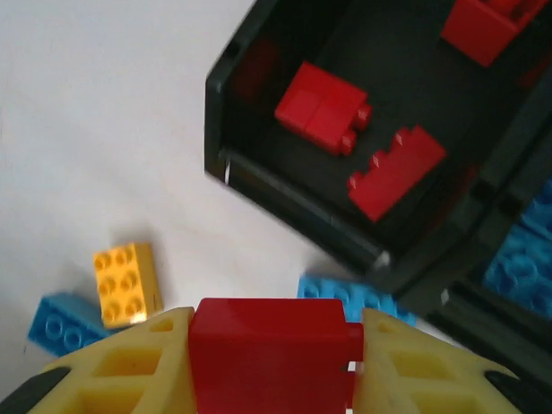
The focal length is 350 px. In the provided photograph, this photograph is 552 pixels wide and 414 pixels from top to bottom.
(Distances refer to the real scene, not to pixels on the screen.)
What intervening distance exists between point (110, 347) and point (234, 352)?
0.025 m

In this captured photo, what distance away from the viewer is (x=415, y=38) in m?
0.205

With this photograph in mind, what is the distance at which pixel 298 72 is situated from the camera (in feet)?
0.613

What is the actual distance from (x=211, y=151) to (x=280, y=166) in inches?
2.06

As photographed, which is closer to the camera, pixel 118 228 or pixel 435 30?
pixel 435 30

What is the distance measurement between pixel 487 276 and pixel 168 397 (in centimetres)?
17.0

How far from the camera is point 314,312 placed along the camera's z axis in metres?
0.081

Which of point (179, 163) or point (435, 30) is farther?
point (179, 163)

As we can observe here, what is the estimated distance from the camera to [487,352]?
0.531ft

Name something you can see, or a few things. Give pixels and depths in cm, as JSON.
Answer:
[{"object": "red lego", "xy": [271, 366], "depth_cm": 7.5}, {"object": "black container", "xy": [282, 191], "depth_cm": 17.7}]

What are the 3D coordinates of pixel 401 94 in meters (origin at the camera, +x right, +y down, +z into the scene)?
(0.073, -0.066, 0.205)

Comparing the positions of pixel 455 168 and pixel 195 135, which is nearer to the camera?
pixel 455 168

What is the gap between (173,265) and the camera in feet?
0.767

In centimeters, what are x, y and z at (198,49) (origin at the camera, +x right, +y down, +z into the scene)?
(-5.3, -10.7, 23.8)

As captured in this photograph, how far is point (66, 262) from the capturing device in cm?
25.2

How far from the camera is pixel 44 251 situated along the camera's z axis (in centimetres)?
25.7

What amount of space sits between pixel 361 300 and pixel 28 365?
0.246m

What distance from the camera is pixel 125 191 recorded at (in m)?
0.245
